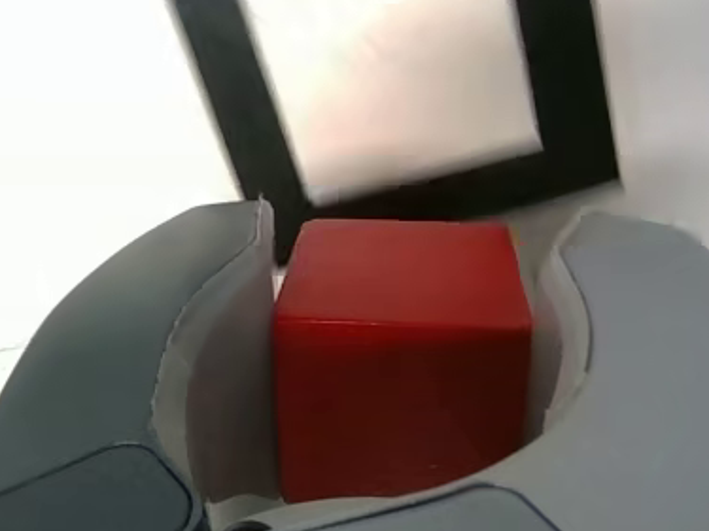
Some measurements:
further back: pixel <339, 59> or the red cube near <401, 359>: pixel <339, 59>
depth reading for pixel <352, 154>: 198 millimetres
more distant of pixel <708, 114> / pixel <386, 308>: pixel <708, 114>
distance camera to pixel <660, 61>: 186 millimetres
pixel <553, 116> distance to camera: 192 millimetres
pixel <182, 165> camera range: 200 millimetres
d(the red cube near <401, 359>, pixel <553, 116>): 102 millimetres
